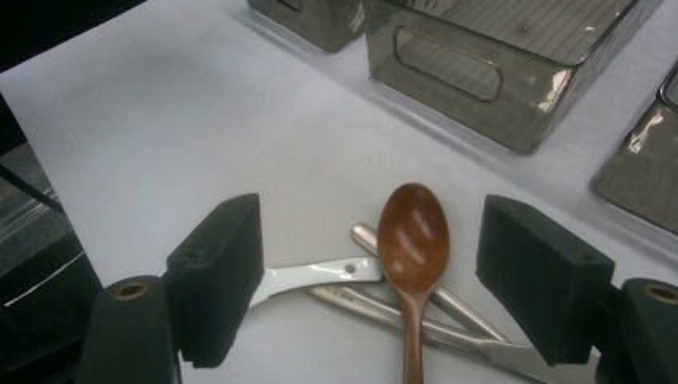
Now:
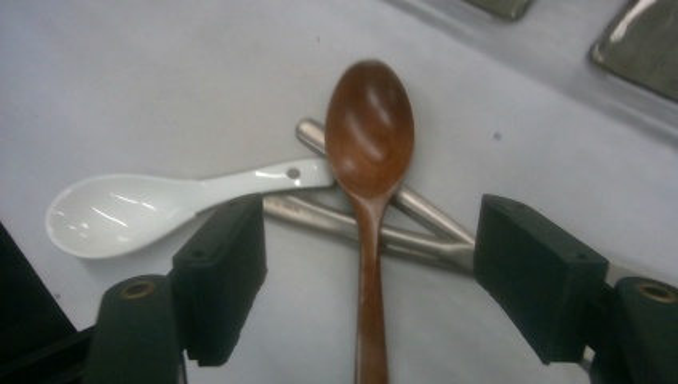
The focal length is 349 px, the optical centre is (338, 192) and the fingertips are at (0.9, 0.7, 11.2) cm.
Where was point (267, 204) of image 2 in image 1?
[326, 292]
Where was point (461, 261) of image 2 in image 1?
[490, 354]
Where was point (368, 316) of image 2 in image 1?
out of view
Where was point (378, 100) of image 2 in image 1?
[420, 215]
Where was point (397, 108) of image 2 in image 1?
[435, 222]
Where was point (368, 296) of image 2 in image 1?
[411, 378]
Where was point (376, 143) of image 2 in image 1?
[418, 248]
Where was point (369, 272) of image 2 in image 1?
[412, 357]
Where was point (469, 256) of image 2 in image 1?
[496, 349]
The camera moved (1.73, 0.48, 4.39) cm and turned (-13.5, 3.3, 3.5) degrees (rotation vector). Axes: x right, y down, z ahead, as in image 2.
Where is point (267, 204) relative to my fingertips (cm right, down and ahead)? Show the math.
Same point in image 1: (326, 292)
Lens distortion: small
Without the rotation = (326, 292) rotated by (13.5, -3.3, -3.5) degrees = (310, 208)
Disparity in x = 310 - 267 = 43 px
Pixels from centre = 310 - 338 = -28 px
Depth = (focal length × move right - pixels from centre × move ahead) / disparity = (349 × 1.73 - (-28) × 4.39) / 43 = (603.77 - (-122.92)) / 43 = 726.69 / 43 = 16.9 cm
Right of the camera = (x - centre x) × depth / focal length = (267 - 338) × 16.9 / 349 = -3.4 cm
Down from the camera = (y - centre y) × depth / focal length = (204 - 192) × 16.9 / 349 = 0.6 cm
From the fingertips = (right, down, depth) - fingertips = (-3.4, 0.6, 16.9) - (0.9, 0.7, 11.2) = (-4.3, -0.1, 5.7) cm
Would the fingertips close on that exact spot? no
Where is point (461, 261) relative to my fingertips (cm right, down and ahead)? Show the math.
Same point in image 1: (490, 354)
Lens distortion: small
Without the rotation = (490, 354) rotated by (13.5, -3.3, -3.5) degrees = (463, 252)
Disparity in y = 252 - 261 = -9 px, too small to triangulate
Depth ≈ 14.7 cm
Right of the camera = (x - centre x) × depth / focal length = (461 - 338) × 14.7 / 349 = 5.2 cm
Down from the camera = (y - centre y) × depth / focal length = (261 - 192) × 14.7 / 349 = 2.9 cm
From the fingertips = (right, down, depth) - fingertips = (5.2, 2.9, 14.7) - (0.9, 0.7, 11.2) = (4.3, 2.2, 3.5) cm
Would the fingertips close on that exact spot? no
